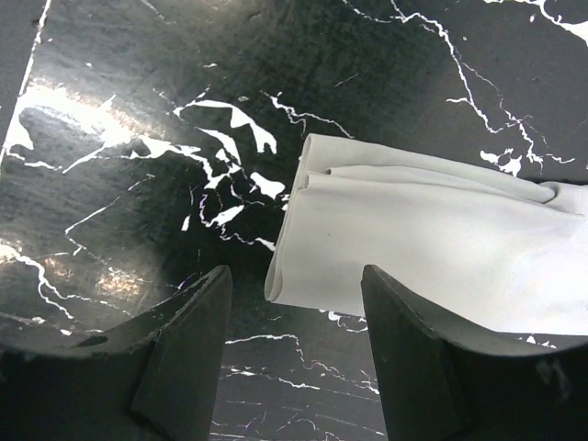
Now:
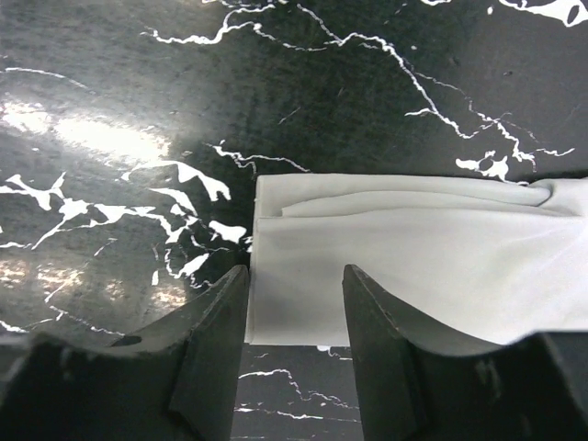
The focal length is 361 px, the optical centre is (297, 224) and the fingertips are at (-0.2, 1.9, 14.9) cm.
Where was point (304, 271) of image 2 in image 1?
[334, 236]
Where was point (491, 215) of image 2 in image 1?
[507, 204]
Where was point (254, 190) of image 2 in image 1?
[301, 148]
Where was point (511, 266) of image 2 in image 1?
[514, 255]
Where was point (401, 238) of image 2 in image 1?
[428, 214]
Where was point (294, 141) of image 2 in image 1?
[346, 106]
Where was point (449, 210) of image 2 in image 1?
[473, 195]
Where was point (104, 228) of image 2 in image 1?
[144, 162]
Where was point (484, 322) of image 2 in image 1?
[480, 306]
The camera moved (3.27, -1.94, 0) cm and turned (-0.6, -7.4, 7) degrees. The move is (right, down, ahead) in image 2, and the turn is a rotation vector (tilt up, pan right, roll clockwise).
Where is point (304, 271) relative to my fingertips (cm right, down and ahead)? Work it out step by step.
Same point in image 1: (334, 236)
Lens distortion: small
With the camera's turn undone = (334, 236) rotated by (0.6, 7.4, -7) degrees = (383, 225)
Parallax in x = 383 − 304 = 79 px
Pixels from centre = 383 − 297 = 86 px
Depth = (focal length × move right − pixels from centre × move ahead) ÷ parallax = (361 × 3.27 − 86 × 0) ÷ 79 = (1180.47 − 0) ÷ 79 = 1180.47 ÷ 79 = 14.9 cm
Right of the camera = (x − centre x) × depth ÷ focal length = (304 − 297) × 14.9 ÷ 361 = 0.3 cm
Down from the camera = (y − centre y) × depth ÷ focal length = (271 − 224) × 14.9 ÷ 361 = 1.9 cm
From the fingertips = (right, down, depth) − fingertips = (0.3, 1.9, 14.9) − (-0.2, 1.9, 14.9) = (0.5, 0.0, 0.0) cm
If I closed now, would that point be between the fingertips? yes
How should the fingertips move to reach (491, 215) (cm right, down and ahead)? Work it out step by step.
Same point in image 1: (507, 204)
Lens distortion: small
With the camera's turn undone = (507, 204) rotated by (0.6, 7.4, -7) degrees = (570, 167)
Parallax in x = 570 − 491 = 79 px
Pixels from centre = 570 − 297 = 273 px
Depth = (focal length × move right − pixels from centre × move ahead) ÷ parallax = (361 × 3.27 − 273 × 0) ÷ 79 = (1180.47 − 0) ÷ 79 = 1180.47 ÷ 79 = 14.9 cm
Right of the camera = (x − centre x) × depth ÷ focal length = (491 − 297) × 14.9 ÷ 361 = 8.0 cm
Down from the camera = (y − centre y) × depth ÷ focal length = (215 − 224) × 14.9 ÷ 361 = -0.4 cm
From the fingertips = (right, down, depth) − fingertips = (8.0, -0.4, 14.9) − (-0.2, 1.9, 14.9) = (8.2, -2.3, 0.0) cm
If I closed now, would that point be between the fingertips? no
